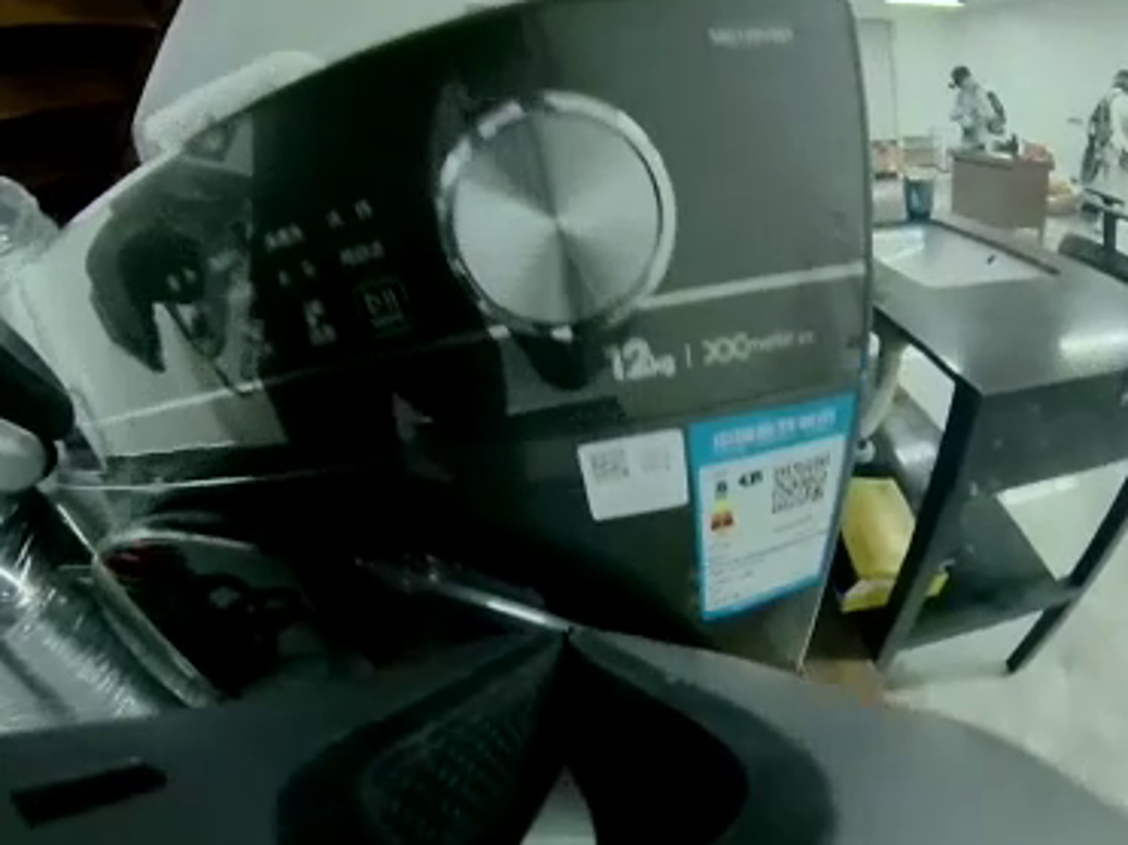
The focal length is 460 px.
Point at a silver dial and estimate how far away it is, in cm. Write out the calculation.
Location: (554, 217)
Edge pixels: (490, 112), (623, 312)
Apparent span = √((623 − 490)² + (312 − 112)²) = 240 px
Physical span ≈ 6.5 cm
Distance from the camera = focal length × physical span ÷ apparent span = 460 × 6.5 ÷ 240 = 12.5 cm
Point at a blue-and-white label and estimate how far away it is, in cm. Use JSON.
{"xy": [773, 509], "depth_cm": 18.3}
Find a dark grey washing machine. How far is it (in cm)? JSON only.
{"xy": [600, 338], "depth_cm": 14.7}
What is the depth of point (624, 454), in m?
0.168
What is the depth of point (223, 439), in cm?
17.7
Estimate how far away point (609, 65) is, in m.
0.108
